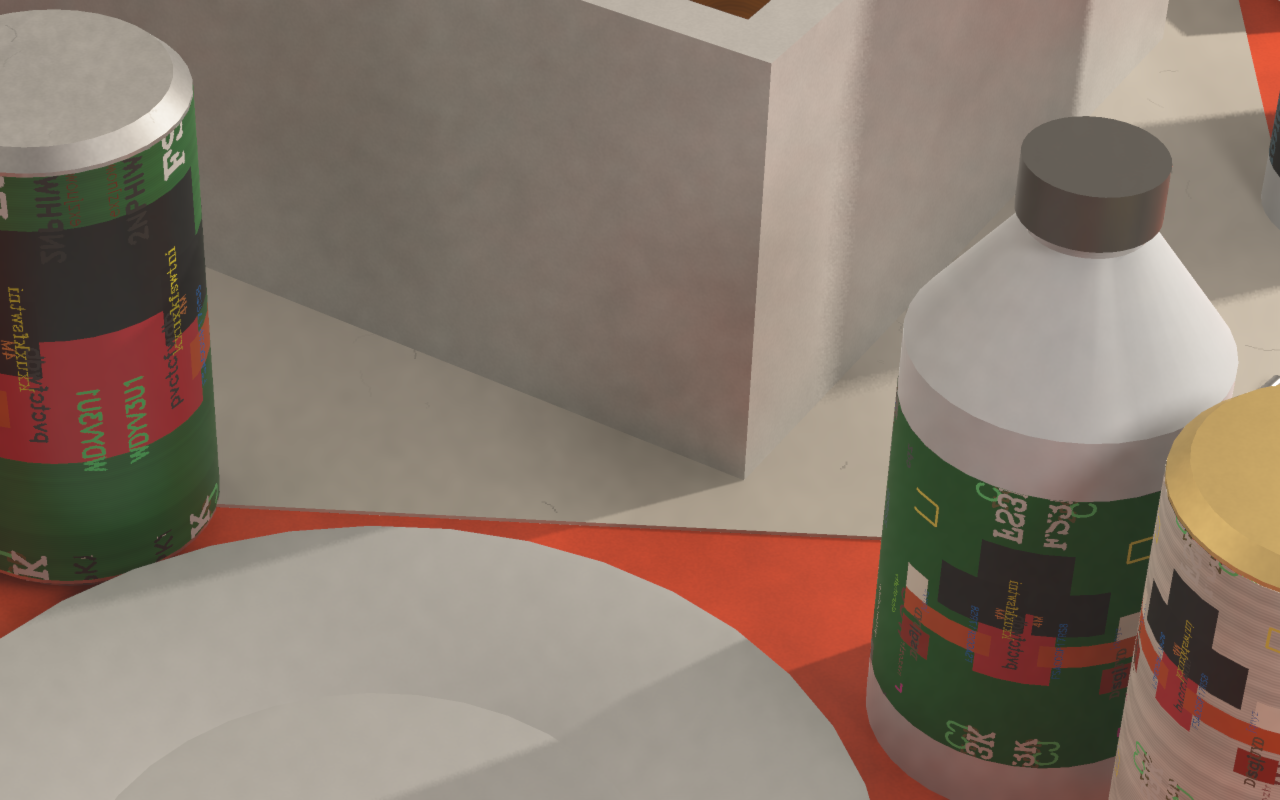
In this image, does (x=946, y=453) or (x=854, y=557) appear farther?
(x=854, y=557)

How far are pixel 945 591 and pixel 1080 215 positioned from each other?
0.298ft

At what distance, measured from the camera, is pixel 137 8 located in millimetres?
790

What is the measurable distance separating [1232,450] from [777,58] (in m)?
0.163

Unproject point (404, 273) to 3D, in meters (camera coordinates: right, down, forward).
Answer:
(-0.061, -0.033, 0.788)

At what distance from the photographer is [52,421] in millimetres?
687

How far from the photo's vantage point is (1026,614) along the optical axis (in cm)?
63.7

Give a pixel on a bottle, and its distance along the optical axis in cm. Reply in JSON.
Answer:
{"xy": [1036, 473], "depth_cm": 61.6}

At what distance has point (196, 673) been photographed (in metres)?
0.688

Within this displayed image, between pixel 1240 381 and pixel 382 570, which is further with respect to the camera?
pixel 1240 381

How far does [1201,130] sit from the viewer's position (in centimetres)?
89.9

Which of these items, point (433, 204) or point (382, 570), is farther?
point (433, 204)

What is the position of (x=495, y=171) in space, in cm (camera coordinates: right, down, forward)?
(-3.5, -5.6, 75.2)

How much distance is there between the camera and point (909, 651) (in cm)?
66.3

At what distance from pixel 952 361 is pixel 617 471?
16.0 cm

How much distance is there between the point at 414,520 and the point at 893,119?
15.6 centimetres

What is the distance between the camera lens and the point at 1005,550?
0.629 meters

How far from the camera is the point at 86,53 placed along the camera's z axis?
680 mm
